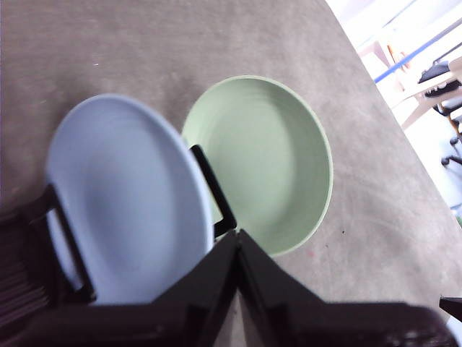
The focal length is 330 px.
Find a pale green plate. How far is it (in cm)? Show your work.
Position in the image: (267, 163)
Opposite edges: (221, 81), (313, 232)
Span in the image = √((313 − 221)² + (232 − 81)²) = 177 px
True span ≈ 18.8 cm
Depth = focal length × true span ÷ span in the image = 330 × 18.8 ÷ 177 = 35.1 cm
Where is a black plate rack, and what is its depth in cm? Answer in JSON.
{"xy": [215, 187], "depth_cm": 38.1}
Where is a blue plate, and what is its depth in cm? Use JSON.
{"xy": [123, 196], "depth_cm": 30.1}
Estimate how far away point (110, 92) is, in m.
0.45
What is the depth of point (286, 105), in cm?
33.8
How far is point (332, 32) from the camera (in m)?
0.83
